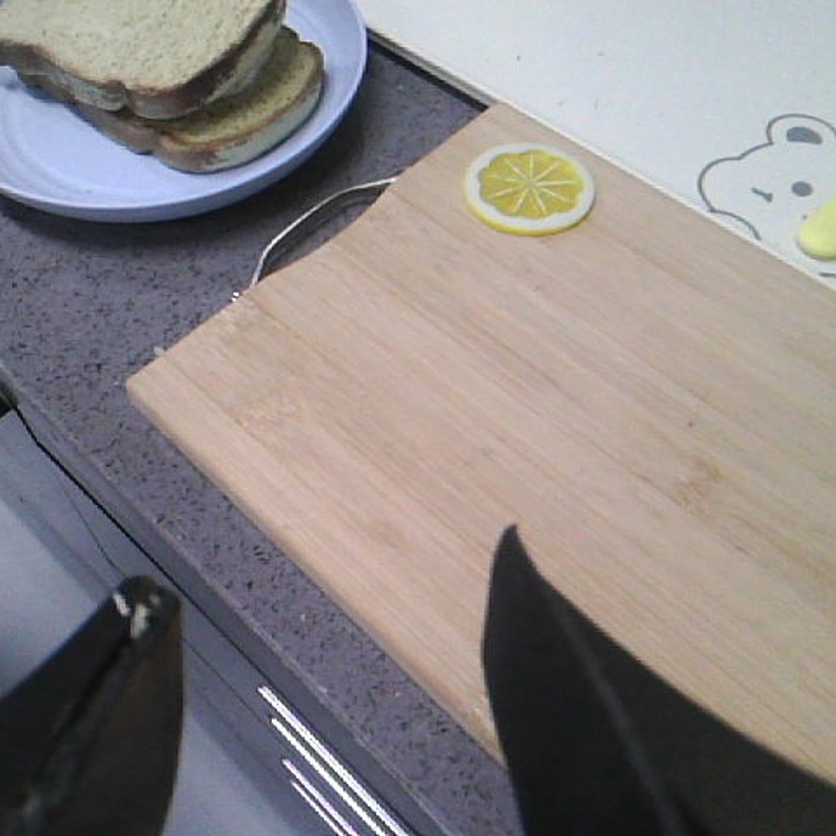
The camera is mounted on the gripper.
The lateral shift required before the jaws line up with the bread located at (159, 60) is 7.5 centimeters to the left.
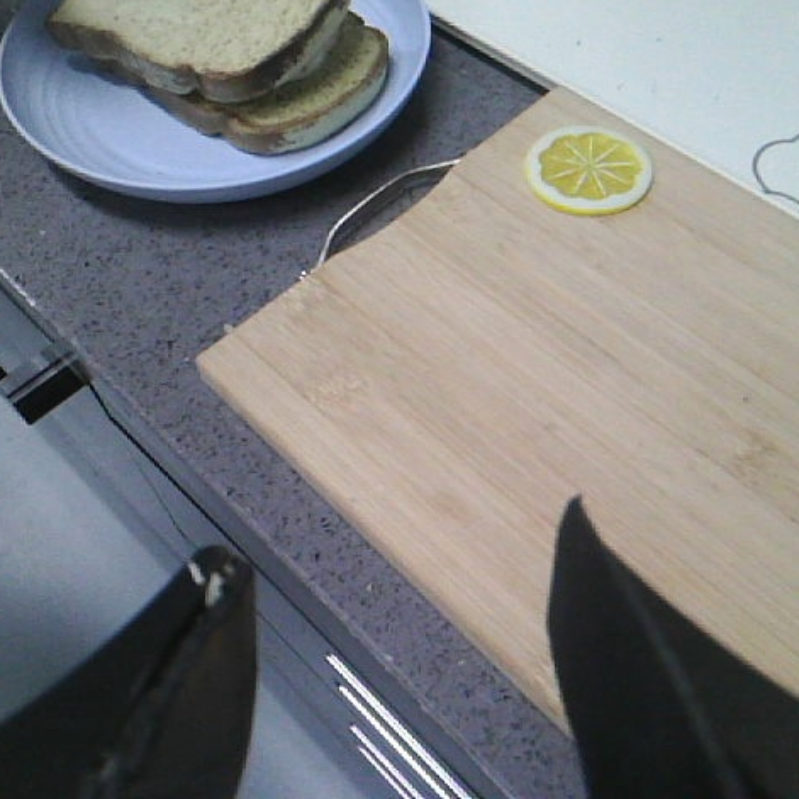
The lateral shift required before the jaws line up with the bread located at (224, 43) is 7.9 centimeters to the left.
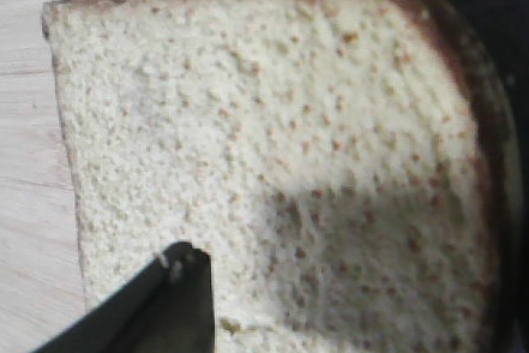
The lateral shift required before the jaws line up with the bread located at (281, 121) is 1.8 centimeters to the left.
